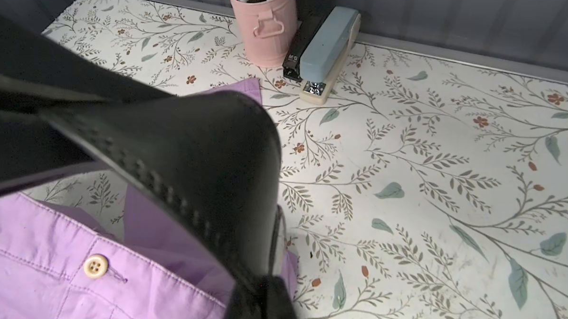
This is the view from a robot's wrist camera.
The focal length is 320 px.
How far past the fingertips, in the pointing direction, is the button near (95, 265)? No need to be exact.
Roughly 4 inches.

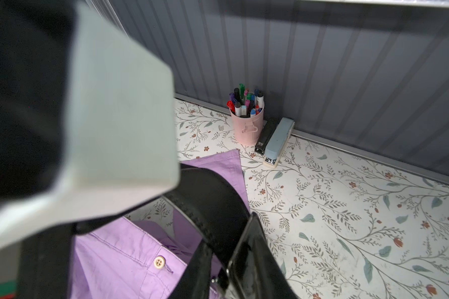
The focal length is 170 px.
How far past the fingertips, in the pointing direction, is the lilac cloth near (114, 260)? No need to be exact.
Roughly 3 inches.

